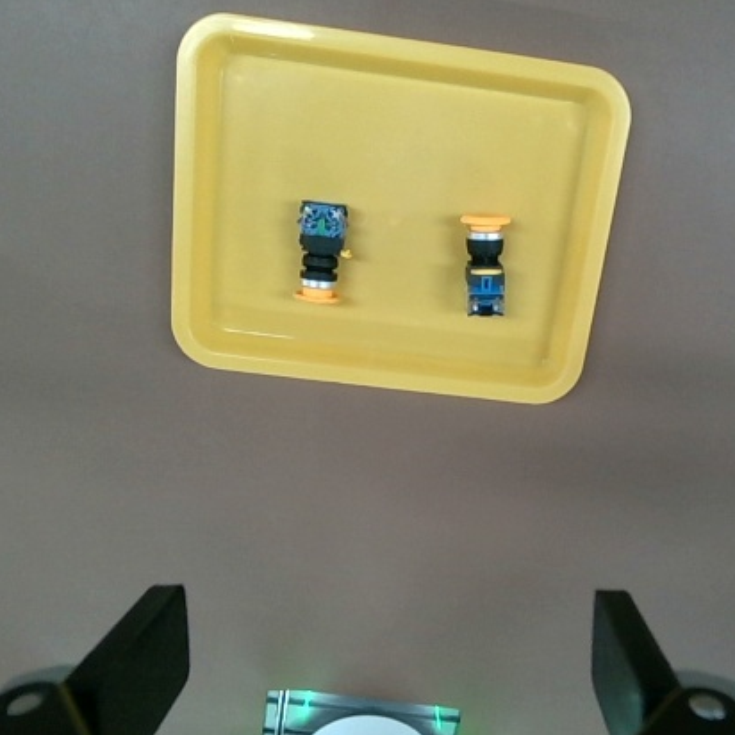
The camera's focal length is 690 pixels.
| the yellow tray distance from viewpoint | 53.8 cm |
